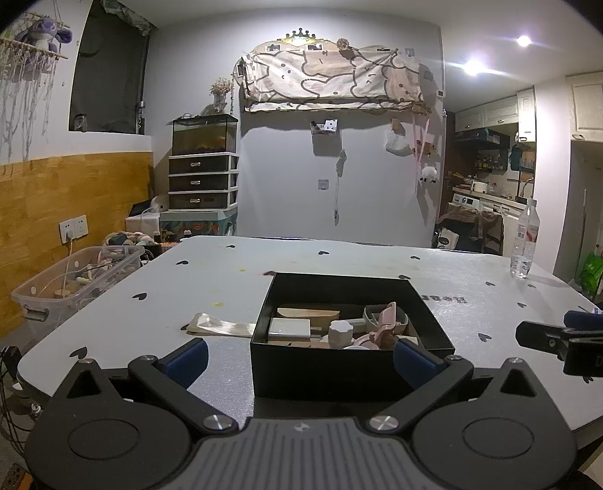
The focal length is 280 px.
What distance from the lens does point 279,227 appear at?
156.8 centimetres

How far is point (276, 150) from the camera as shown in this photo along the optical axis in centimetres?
142.1

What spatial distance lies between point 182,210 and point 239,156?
441mm

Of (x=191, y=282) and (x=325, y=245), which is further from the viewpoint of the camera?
(x=325, y=245)

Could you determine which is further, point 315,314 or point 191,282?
point 191,282

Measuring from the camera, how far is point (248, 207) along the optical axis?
154.3 cm

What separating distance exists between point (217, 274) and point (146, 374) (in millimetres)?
511

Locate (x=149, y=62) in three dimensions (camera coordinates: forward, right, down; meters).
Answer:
(1.202, -0.963, -1.356)

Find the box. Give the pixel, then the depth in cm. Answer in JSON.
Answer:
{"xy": [339, 371], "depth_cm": 24.7}

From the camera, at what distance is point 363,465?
0.141 feet

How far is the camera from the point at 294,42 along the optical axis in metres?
1.16

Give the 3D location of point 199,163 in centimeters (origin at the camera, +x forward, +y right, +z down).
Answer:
(124.4, -49.7, -55.3)

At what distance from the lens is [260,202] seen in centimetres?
153.2

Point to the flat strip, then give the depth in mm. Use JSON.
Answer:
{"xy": [222, 325], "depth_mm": 388}

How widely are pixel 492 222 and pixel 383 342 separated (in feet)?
4.91

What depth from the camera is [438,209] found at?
1.47 m

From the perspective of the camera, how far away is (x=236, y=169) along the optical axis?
4.637 feet

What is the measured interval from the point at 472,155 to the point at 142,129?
12.608 ft

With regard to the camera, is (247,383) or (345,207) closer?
(247,383)
